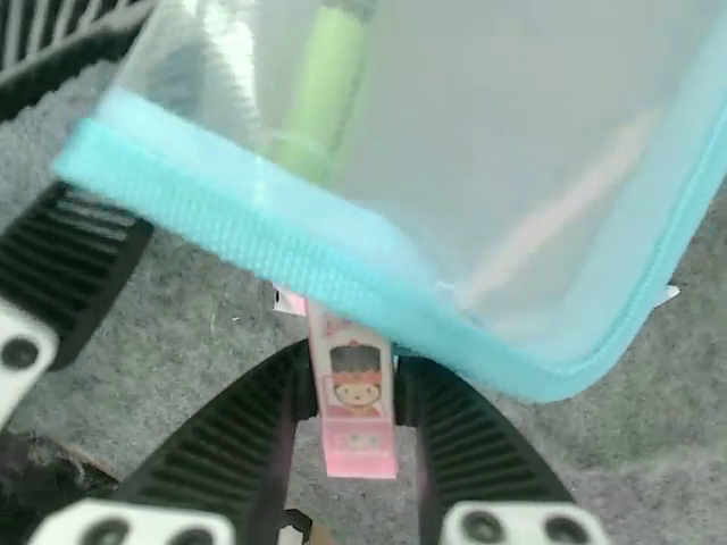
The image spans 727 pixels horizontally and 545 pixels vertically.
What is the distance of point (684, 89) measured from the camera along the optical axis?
18.3cm

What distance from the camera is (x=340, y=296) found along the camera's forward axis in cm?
11.0

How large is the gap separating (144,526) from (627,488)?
0.848 feet

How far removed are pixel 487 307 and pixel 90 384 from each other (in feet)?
0.606

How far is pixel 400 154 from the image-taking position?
0.191 meters

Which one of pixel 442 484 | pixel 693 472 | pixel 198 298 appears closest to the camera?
pixel 442 484

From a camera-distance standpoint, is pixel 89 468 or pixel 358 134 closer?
pixel 358 134

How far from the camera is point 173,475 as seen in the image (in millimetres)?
84

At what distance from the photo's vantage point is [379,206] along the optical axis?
0.196 meters

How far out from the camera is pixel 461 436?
0.318 ft

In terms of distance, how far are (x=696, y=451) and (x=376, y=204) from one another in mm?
200

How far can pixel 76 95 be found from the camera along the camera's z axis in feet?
0.612

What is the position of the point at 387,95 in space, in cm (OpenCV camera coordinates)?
(0.5, -6.3, 18.3)

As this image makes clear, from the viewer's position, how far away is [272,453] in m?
0.092

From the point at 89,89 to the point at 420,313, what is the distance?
15.3 cm

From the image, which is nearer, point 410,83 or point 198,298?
point 410,83

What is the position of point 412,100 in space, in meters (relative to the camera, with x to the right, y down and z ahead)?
(0.014, -0.062, 0.184)

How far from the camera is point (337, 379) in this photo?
0.119m

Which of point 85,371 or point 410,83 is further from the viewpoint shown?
point 85,371

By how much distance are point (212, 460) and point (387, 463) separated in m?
0.056

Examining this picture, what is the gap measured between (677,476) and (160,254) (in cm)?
26.7

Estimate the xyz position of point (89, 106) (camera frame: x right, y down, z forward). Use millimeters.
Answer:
(-104, -61, 188)

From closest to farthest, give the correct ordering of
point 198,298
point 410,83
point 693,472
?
point 410,83
point 198,298
point 693,472
